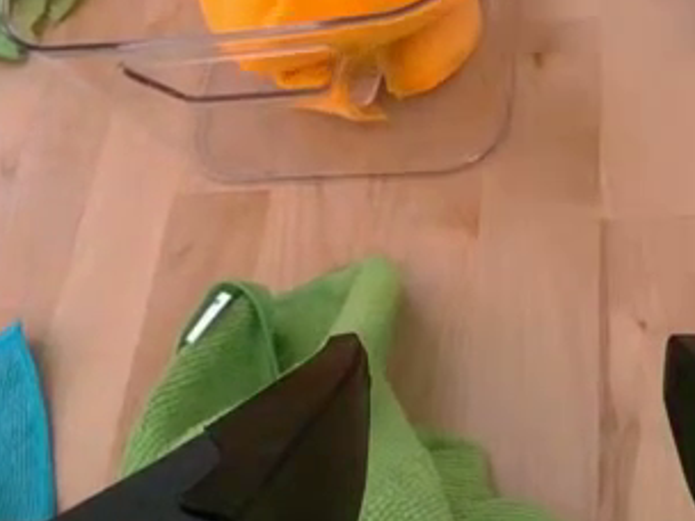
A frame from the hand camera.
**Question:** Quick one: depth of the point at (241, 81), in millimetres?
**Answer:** 365 millimetres

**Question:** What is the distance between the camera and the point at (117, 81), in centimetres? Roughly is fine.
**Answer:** 39 centimetres

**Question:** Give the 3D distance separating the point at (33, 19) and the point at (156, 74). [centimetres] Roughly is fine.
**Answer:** 9 centimetres

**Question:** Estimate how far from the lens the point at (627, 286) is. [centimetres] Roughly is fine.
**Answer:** 26 centimetres

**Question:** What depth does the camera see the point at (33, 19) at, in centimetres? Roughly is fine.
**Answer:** 43 centimetres

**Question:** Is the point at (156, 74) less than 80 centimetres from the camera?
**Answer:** yes

